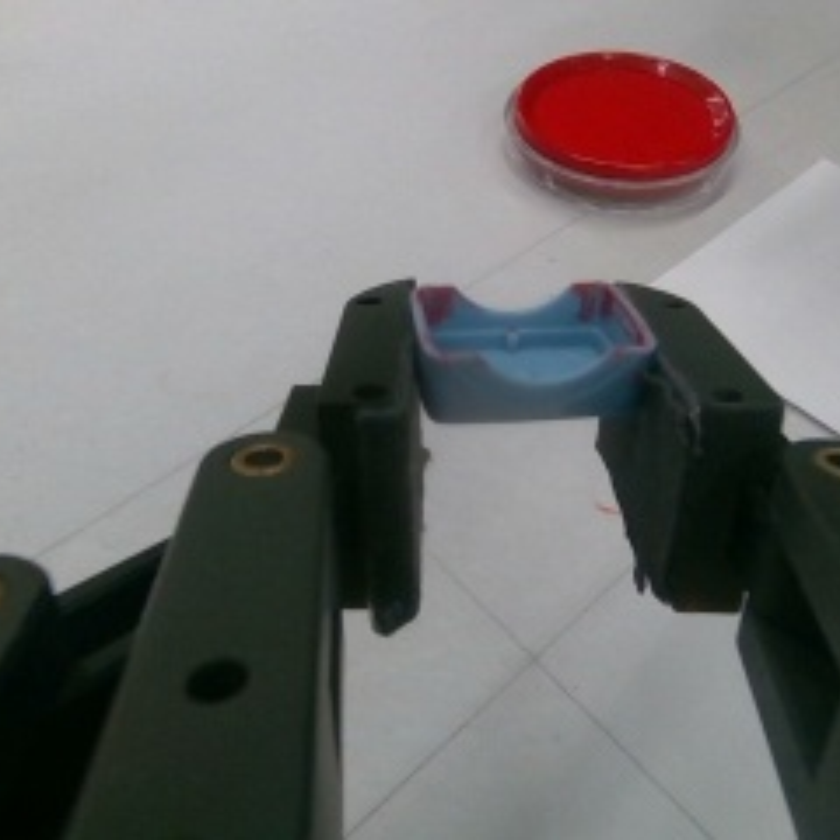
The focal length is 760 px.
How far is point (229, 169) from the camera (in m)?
0.26
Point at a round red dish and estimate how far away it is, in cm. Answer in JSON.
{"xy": [617, 113], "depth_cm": 26.4}
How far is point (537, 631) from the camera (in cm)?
16.2
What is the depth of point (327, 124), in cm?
28.1
